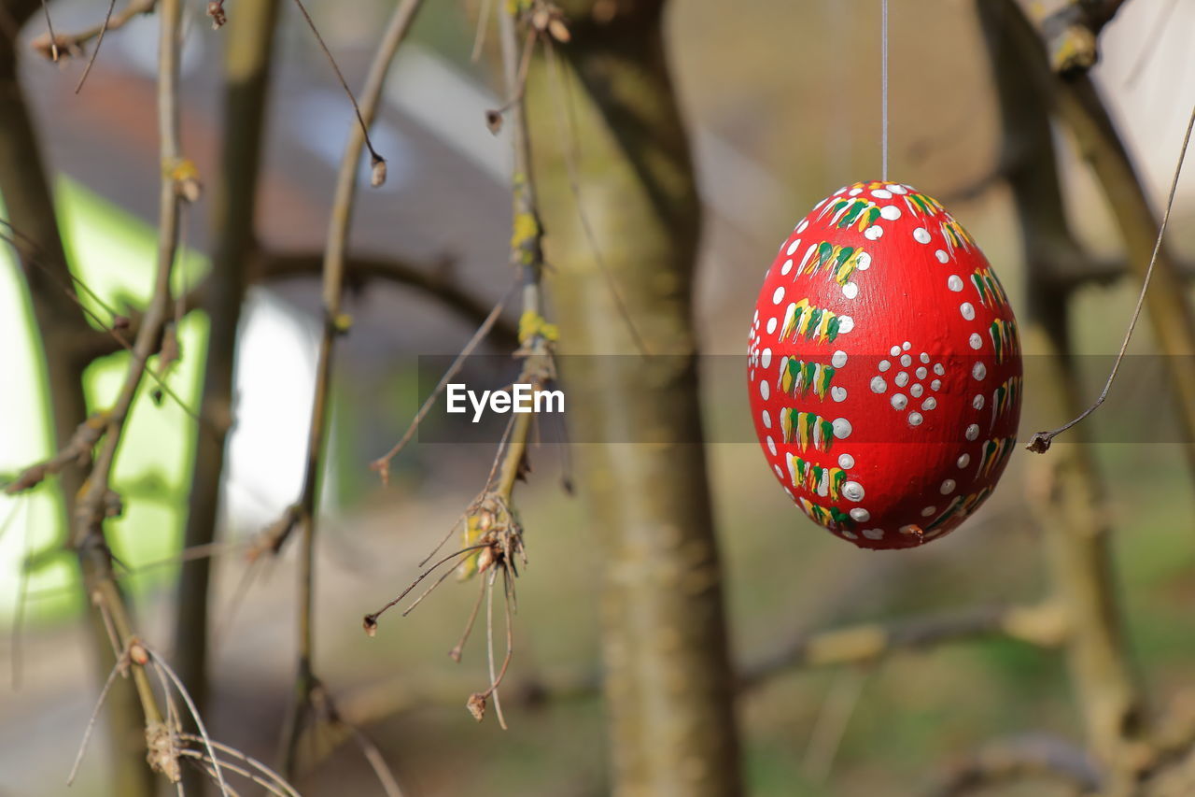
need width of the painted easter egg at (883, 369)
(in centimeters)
approximately 4.4 centimeters
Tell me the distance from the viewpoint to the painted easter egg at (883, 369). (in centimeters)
approximately 27.1 centimeters
